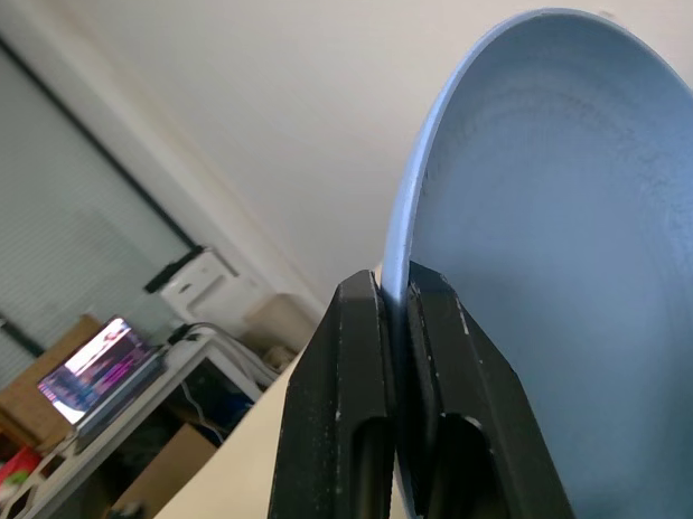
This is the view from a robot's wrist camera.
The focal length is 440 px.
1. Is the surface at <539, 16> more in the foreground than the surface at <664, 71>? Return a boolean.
true
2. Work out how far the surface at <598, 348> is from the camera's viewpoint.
15.0 centimetres
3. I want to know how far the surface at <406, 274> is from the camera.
8.0 centimetres
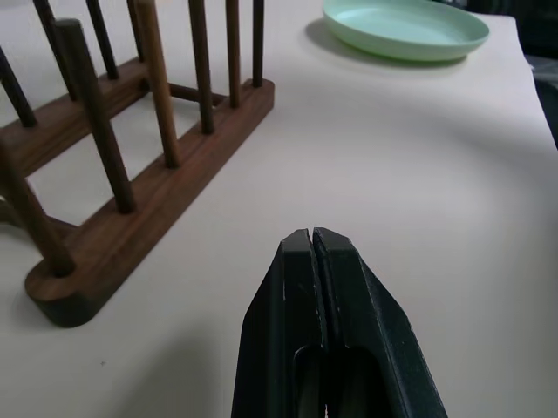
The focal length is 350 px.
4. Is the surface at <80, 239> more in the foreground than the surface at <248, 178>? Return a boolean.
true
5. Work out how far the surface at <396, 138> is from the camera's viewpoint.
25.2 centimetres
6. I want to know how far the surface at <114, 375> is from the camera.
12.4 centimetres
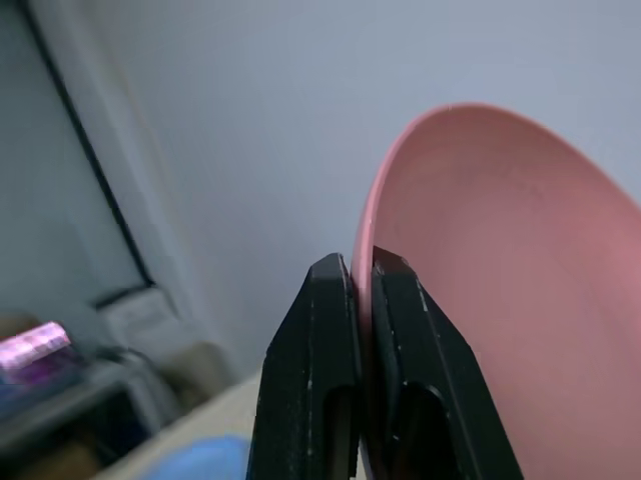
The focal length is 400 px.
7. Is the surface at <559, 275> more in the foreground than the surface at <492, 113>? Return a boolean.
false
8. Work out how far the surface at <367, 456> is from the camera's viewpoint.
7.0 centimetres
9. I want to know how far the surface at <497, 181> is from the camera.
16.1 centimetres
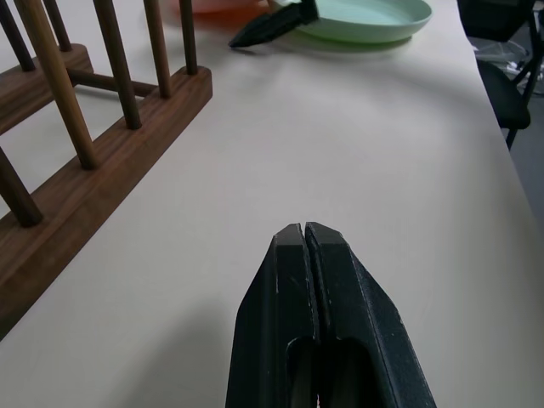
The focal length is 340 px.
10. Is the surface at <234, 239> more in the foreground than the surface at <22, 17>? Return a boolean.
false
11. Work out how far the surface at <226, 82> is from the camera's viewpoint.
27.1 centimetres
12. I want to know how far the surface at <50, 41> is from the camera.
12.2 centimetres
